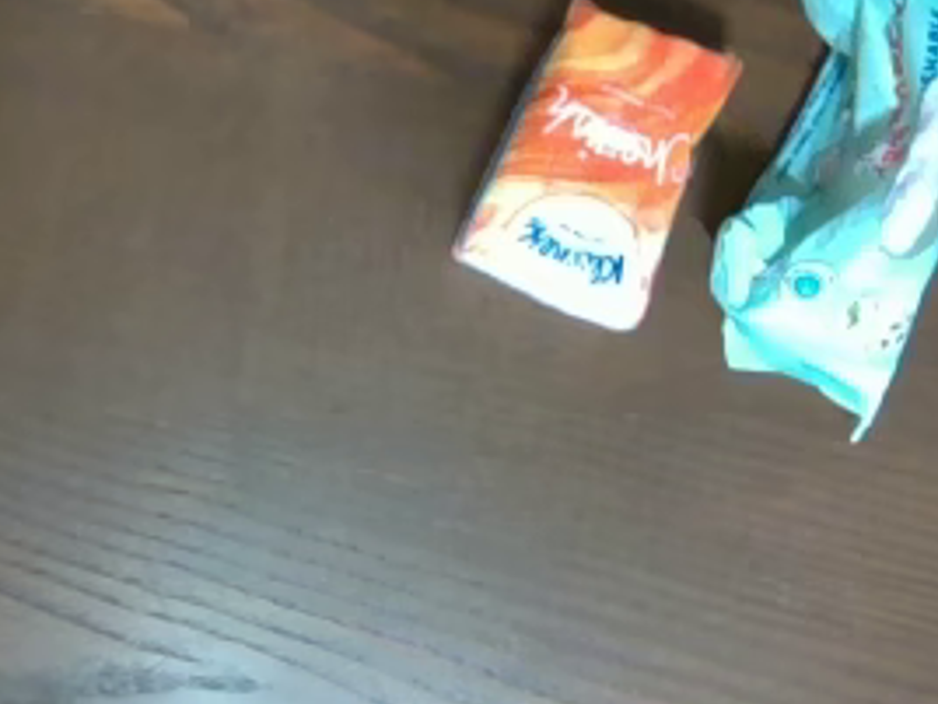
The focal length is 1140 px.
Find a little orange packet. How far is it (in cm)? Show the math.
Location: (568, 225)
Edges: (542, 299), (648, 29)
Size in pixels = √((648 - 542)² + (299 - 29)²) = 290 px
True size ≈ 7.2 cm
Distance from the camera = focal length × true size / size in pixels = 1140 × 7.2 / 290 = 28.3 cm
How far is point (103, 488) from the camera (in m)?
0.33
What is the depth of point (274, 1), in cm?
32.6
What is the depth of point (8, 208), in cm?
33.5
